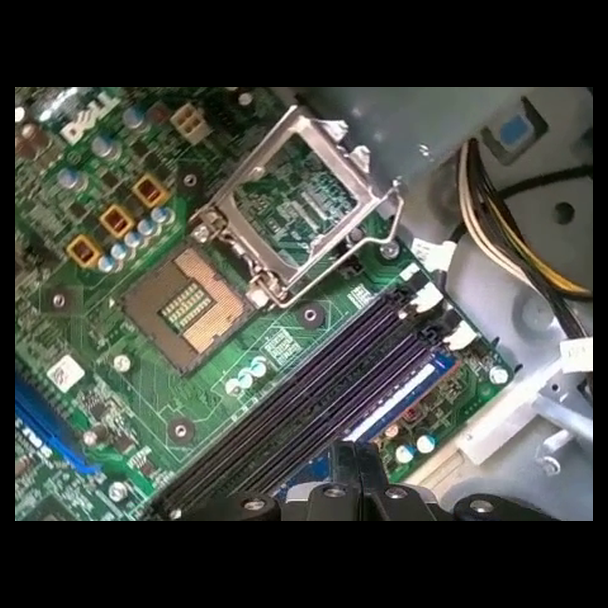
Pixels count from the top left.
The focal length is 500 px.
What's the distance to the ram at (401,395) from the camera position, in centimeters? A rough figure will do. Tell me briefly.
19 centimeters from the camera.
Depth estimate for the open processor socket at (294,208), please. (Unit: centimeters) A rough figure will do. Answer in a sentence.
I'd say 21 centimeters.
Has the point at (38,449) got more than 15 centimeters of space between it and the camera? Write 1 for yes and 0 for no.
1
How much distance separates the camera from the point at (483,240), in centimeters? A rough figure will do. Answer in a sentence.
I'd say 21 centimeters.
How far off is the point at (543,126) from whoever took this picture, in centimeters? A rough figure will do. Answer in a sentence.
I'd say 22 centimeters.
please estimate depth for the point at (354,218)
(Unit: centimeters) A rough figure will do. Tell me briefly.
Looks like 19 centimeters.
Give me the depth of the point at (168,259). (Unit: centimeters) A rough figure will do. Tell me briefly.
21 centimeters.
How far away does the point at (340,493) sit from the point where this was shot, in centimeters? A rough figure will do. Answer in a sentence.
I'd estimate 12 centimeters.
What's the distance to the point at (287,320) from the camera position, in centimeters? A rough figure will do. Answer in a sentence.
That's 21 centimeters.
